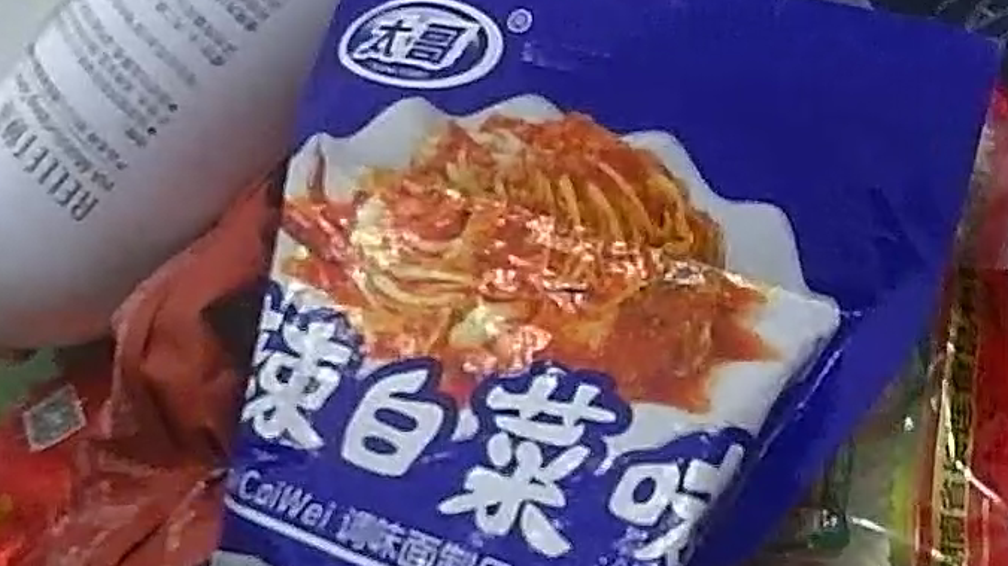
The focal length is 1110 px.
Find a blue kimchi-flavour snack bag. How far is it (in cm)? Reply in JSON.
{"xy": [612, 246], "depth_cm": 15.6}
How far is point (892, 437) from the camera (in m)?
0.161
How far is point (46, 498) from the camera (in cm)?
22.7
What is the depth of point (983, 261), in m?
0.161
